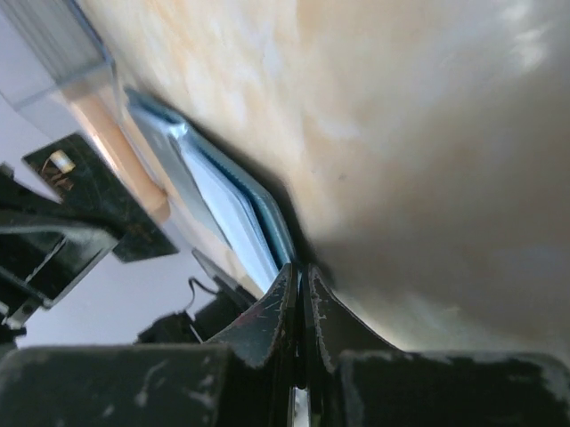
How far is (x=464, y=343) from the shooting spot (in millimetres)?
90

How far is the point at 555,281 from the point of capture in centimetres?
5.4

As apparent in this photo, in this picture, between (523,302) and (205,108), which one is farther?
(205,108)

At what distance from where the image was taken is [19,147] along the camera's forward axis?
76.3 centimetres

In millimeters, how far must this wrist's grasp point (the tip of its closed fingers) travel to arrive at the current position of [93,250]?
160

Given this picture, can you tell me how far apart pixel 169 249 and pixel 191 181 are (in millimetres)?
54

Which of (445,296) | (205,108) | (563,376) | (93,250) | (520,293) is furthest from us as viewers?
(93,250)

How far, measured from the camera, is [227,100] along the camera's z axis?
0.125 m

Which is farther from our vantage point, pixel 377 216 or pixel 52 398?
pixel 377 216

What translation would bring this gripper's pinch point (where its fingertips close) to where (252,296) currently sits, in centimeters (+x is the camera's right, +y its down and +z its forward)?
(-5.0, 9.1, 37.5)

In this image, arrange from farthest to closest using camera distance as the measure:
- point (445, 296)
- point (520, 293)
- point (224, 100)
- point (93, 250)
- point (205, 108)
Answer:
point (93, 250) → point (205, 108) → point (224, 100) → point (445, 296) → point (520, 293)

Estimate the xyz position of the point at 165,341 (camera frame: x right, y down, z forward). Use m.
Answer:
(-0.169, 0.182, 0.559)

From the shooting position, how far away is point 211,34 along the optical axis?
4.12 inches

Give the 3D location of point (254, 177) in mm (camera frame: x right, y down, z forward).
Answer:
(-12, -14, 152)

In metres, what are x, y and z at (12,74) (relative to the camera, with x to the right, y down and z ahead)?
(-0.154, -0.079, 0.228)

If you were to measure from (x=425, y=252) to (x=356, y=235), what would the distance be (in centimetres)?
2.7

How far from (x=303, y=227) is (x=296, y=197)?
16mm

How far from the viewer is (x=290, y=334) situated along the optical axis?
0.080m

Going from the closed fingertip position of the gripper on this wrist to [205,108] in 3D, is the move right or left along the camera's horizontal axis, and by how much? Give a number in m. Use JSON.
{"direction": "left", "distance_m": 0.037}

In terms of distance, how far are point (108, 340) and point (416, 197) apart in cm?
91.3

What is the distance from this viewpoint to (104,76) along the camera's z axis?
0.867 ft

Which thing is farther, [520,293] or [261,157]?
[261,157]

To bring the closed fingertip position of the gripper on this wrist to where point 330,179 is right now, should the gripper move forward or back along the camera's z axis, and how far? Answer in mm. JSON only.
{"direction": "back", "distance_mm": 51}

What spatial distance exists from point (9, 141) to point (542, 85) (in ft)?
2.983

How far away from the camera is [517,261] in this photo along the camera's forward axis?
0.059 metres

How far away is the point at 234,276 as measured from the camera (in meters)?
0.496
